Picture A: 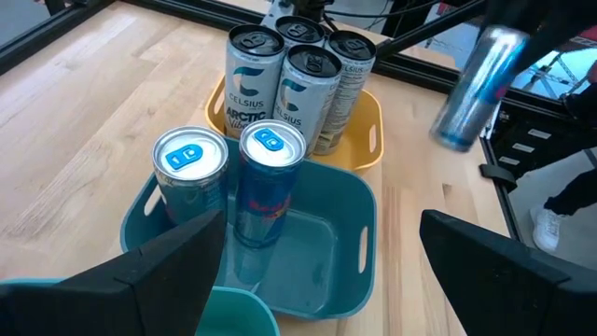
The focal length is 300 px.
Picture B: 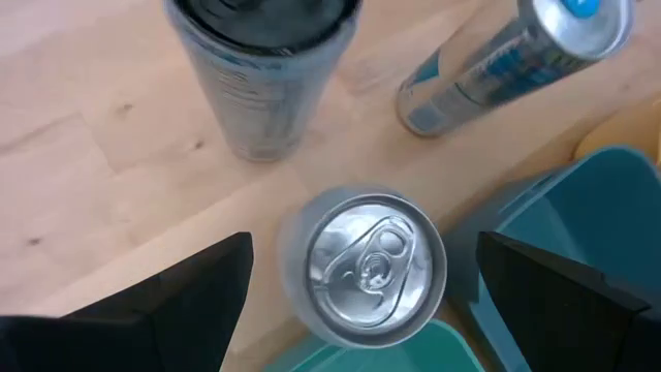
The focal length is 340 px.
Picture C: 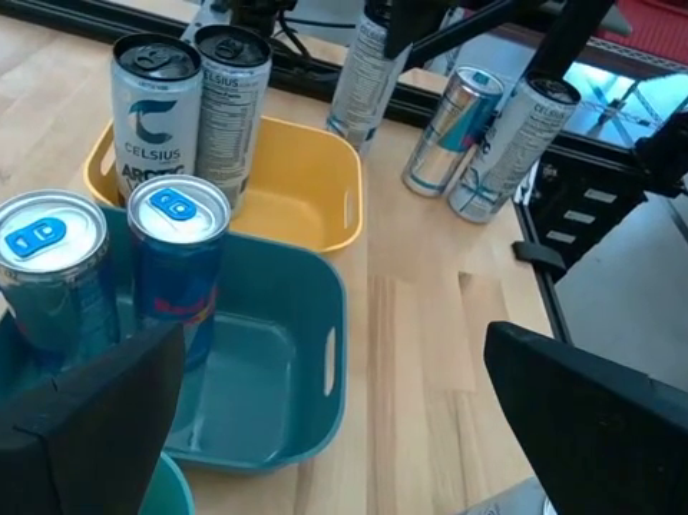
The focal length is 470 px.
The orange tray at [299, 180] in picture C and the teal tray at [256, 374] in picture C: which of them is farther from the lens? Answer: orange tray
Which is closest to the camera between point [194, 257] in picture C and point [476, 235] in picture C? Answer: point [194, 257] in picture C
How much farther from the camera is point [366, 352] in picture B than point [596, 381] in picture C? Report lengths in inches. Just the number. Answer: 6.2
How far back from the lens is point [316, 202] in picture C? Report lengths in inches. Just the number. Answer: 17.9
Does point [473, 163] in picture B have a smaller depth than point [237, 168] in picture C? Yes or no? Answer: yes
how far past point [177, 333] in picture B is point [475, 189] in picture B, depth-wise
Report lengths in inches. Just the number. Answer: 8.1
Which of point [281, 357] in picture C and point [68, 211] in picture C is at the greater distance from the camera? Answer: point [281, 357] in picture C
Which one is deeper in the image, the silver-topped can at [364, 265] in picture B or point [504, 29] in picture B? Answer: point [504, 29] in picture B
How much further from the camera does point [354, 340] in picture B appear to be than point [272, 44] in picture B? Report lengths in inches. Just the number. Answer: 1.2
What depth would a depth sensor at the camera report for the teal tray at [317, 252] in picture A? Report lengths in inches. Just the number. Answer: 13.1
